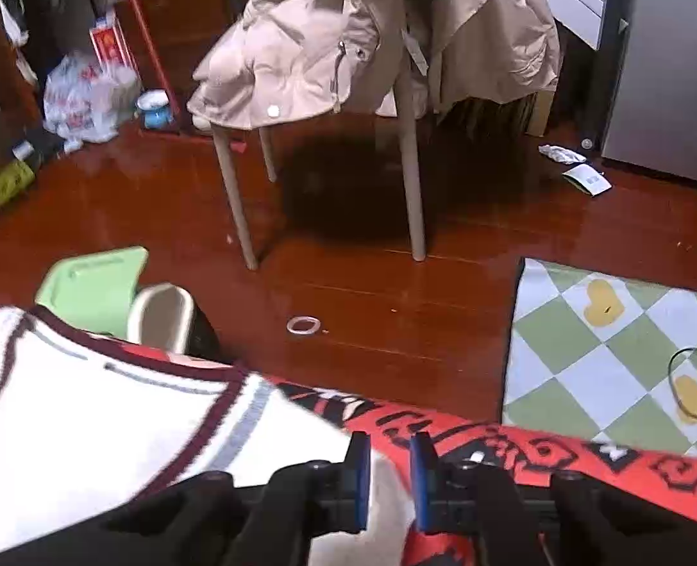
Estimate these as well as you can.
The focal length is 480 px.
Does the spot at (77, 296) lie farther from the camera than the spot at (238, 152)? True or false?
false

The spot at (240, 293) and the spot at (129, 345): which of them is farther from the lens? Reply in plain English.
Between the spot at (129, 345) and the spot at (240, 293), the one that lies farther from the camera is the spot at (240, 293).

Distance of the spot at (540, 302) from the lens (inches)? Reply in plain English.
The distance from the camera to the spot at (540, 302) comes out to 32.6 in.

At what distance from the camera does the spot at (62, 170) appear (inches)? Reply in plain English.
The camera sees the spot at (62, 170) at a depth of 59.3 in.

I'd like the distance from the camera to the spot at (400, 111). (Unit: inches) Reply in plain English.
From the look of it, the spot at (400, 111) is 28.4 in from the camera.

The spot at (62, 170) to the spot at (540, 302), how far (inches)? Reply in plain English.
Straight-line distance, the spot at (62, 170) to the spot at (540, 302): 64.6 in.

